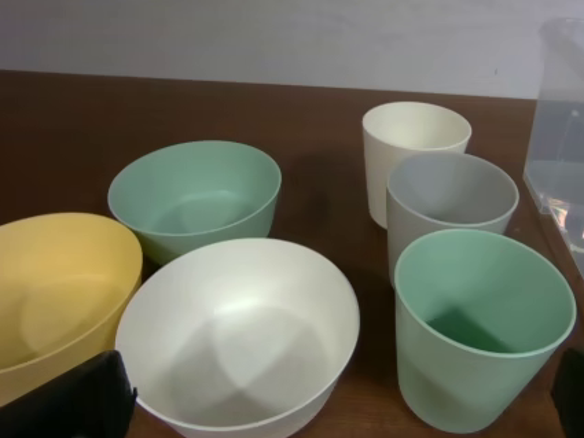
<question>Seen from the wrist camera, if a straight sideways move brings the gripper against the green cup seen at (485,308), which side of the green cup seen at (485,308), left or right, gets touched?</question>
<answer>Left.</answer>
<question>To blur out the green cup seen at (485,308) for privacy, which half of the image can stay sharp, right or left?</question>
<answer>Left.</answer>
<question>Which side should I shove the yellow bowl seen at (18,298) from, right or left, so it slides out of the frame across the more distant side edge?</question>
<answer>Left.</answer>
